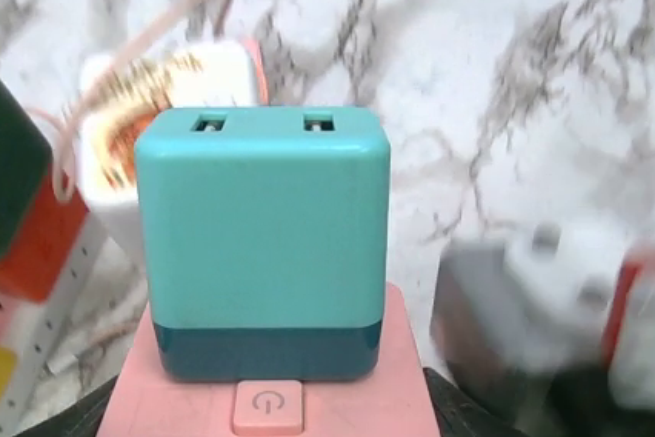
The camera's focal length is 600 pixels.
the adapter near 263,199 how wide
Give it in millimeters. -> About 39 millimeters.
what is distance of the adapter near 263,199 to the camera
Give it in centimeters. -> Close to 9.2 centimeters.
